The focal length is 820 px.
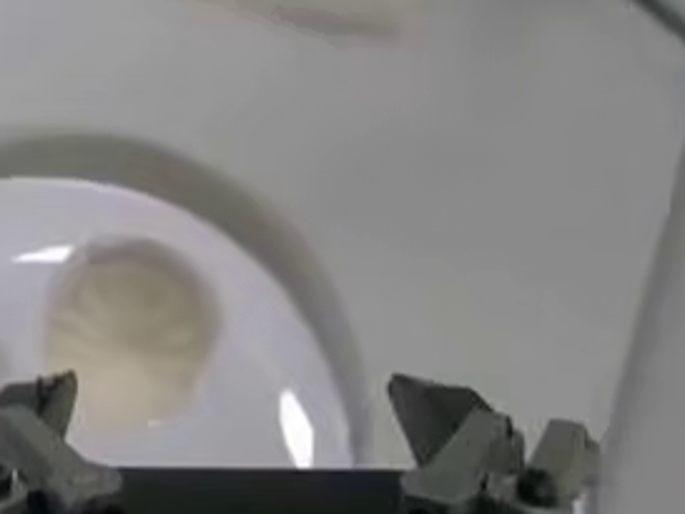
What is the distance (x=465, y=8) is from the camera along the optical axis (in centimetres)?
46.5

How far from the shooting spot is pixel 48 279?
388mm

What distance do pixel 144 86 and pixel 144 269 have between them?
9.3 centimetres

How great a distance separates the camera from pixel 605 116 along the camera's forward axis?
1.644ft

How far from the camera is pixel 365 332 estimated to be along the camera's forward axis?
0.459 meters

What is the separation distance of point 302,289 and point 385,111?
106mm

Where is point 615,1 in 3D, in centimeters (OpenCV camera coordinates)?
(15.5, -14.8, 49.8)

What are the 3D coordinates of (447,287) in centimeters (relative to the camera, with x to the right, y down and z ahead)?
(5.6, 1.6, 47.4)

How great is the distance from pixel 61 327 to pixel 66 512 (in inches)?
10.68

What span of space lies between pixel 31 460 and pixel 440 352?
34.3 centimetres

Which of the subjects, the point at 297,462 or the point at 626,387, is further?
the point at 626,387

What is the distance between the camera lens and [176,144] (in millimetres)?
414

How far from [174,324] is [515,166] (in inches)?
8.34

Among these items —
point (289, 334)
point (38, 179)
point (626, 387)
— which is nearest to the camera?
point (38, 179)

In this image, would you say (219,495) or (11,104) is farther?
(11,104)

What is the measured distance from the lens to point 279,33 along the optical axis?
428 mm

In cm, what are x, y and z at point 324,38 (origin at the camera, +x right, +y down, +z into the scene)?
(-1.0, -11.7, 43.7)

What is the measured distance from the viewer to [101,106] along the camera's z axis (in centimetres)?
39.9

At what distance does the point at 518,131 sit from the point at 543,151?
0.019m

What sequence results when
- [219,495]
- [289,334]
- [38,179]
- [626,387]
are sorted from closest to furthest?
1. [219,495]
2. [38,179]
3. [289,334]
4. [626,387]

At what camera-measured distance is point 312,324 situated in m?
0.448

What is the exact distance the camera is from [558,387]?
50.4 cm

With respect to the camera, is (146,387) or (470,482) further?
(146,387)
